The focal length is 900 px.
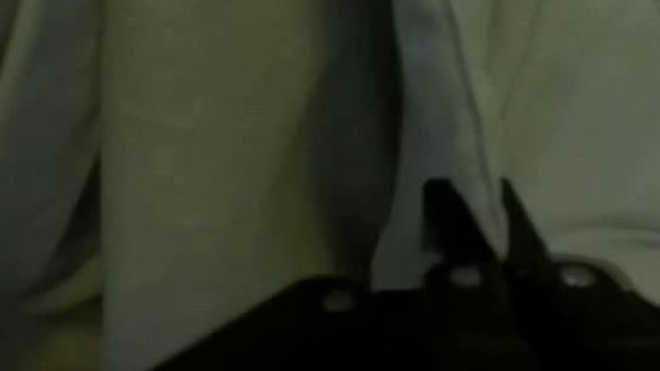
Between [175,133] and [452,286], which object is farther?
[175,133]

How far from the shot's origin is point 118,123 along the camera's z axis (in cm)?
15.9

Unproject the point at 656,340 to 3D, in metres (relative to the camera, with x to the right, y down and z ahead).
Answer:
(0.038, 0.018, 0.108)

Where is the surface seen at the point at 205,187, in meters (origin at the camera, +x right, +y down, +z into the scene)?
(-0.023, 0.000, 0.167)

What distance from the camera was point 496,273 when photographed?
0.439 feet

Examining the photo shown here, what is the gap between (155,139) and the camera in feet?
0.529

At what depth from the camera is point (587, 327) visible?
0.384ft

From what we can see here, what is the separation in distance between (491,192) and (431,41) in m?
0.027

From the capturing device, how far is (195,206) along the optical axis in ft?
0.548

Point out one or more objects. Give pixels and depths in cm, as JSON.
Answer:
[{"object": "towel", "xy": [218, 73], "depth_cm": 16.2}]

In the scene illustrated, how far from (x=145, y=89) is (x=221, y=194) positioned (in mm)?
25

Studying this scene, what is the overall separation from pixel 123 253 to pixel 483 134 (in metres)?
0.068

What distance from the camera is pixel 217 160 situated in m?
0.166

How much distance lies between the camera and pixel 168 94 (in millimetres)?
159

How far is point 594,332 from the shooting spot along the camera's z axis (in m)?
0.114

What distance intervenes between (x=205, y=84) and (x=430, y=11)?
0.140ft
